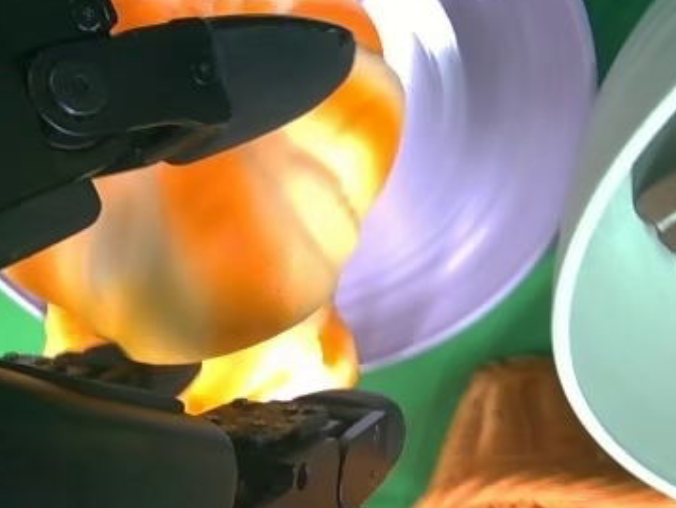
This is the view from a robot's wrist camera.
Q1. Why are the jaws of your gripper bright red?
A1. They aren't red; my gripper's jaws are black.

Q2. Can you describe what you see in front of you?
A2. My black gripper jaws are around a brightly lit, rounded orange and whitish object, over a pale purple round dish. A pale mint container with something inside it is at the right, and a brown, textured object is at the bottom. Everything is on a green surface.

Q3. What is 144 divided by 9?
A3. 16

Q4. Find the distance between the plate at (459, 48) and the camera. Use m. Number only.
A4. 0.208

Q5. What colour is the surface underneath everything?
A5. Green

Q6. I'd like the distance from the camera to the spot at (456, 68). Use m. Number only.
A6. 0.212

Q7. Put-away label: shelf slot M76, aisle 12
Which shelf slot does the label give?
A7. Slot M76

